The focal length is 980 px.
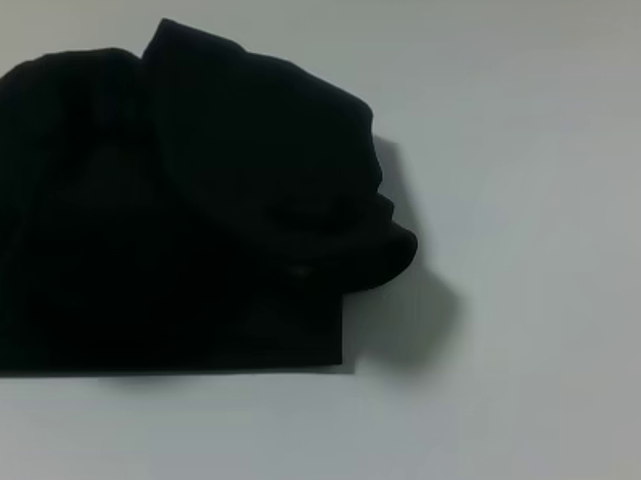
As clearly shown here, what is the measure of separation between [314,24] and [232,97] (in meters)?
0.174

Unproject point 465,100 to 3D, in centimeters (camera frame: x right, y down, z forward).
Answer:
(8.4, -8.1, 57.8)

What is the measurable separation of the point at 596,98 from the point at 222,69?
234 mm

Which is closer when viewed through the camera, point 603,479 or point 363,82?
point 603,479

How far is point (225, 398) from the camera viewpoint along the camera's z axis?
0.435 metres

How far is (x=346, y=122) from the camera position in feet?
1.542

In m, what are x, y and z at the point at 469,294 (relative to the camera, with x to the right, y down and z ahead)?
(0.072, 0.027, 0.481)

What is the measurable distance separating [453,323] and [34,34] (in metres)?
0.323

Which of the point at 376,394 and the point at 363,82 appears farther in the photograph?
the point at 363,82

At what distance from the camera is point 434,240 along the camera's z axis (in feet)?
1.653

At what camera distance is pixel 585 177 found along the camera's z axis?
0.538m

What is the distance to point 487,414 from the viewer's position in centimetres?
43.6

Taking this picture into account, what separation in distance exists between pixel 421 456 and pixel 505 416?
1.71 inches

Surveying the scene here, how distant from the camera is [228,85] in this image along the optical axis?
469 mm

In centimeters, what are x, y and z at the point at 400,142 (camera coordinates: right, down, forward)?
(4.5, -5.5, 55.2)

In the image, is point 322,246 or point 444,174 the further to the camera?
point 444,174

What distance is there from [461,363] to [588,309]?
0.235ft

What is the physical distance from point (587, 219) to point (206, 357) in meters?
0.212

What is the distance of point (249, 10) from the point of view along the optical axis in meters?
0.629

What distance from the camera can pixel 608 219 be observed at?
519mm

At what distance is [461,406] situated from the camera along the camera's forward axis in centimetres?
43.8
